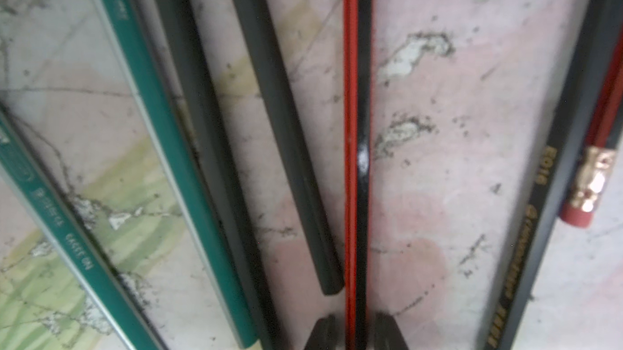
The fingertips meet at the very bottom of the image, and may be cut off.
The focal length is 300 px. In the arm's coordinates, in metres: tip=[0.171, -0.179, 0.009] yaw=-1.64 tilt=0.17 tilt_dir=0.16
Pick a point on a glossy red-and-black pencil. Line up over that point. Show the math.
Glossy red-and-black pencil: pixel (357, 112)
Spot straight below the gripper: (355, 335)
Gap right in the picture ≈ 0.000 m
Gap up in the picture ≈ 0.066 m
Picture right, in the arm's axes = (cos(yaw), sin(yaw)) = (cos(-1.64), sin(-1.64)) = (-0.069, -0.998)
Picture up, in the arm's axes = (-sin(yaw), cos(yaw)) = (0.998, -0.069)
Move = gap right × picture right + gap up × picture up = 0.000 × (-0.069, -0.998) + 0.066 × (0.998, -0.069) = (0.066, -0.005) m
New position = tip + move = (0.171, -0.179) + (0.066, -0.005) = (0.237, -0.184) m
Distance to move = √(0.066² + (-0.005)²) = 0.066 m
Lined up before the move (within 0.02 m)? 0.066 ≥ 0.02, so no
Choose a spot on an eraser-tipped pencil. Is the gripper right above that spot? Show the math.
Eraser-tipped pencil: pixel (591, 181)
Spot straight below the gripper: (355, 335)
Gap right in the picture ≈ 0.056 m
Gap up in the picture ≈ 0.051 m
Picture right, in the arm's axes = (cos(yaw), sin(yaw)) = (cos(-1.64), sin(-1.64)) = (-0.069, -0.998)
Picture up, in the arm's axes = (-sin(yaw), cos(yaw)) = (0.998, -0.069)
Move = gap right × picture right + gap up × picture up = 0.056 × (-0.069, -0.998) + 0.051 × (0.998, -0.069) = (0.047, -0.059) m
New position = tip + move = (0.171, -0.179) + (0.047, -0.059) = (0.218, -0.238) m
Distance to move = √(0.047² + (-0.059)²) = 0.075 m
Lined up (within 0.02 m)? 0.075 ≥ 0.02, so no
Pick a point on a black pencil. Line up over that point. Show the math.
Black pencil: pixel (531, 229)
Spot straight below the gripper: (355, 335)
Gap right in the picture ≈ 0.044 m
Gap up in the picture ≈ 0.038 m
Picture right, in the arm's axes = (cos(yaw), sin(yaw)) = (cos(-1.64), sin(-1.64)) = (-0.069, -0.998)
Picture up, in the arm's axes = (-sin(yaw), cos(yaw)) = (0.998, -0.069)
Move = gap right × picture right + gap up × picture up = 0.044 × (-0.069, -0.998) + 0.038 × (0.998, -0.069) = (0.035, -0.047) m
New position = tip + move = (0.171, -0.179) + (0.035, -0.047) = (0.206, -0.226) m
Distance to move = √(0.035² + (-0.047)²) = 0.059 m
Lined up before the move (within 0.02 m)? 0.059 ≥ 0.02, so no
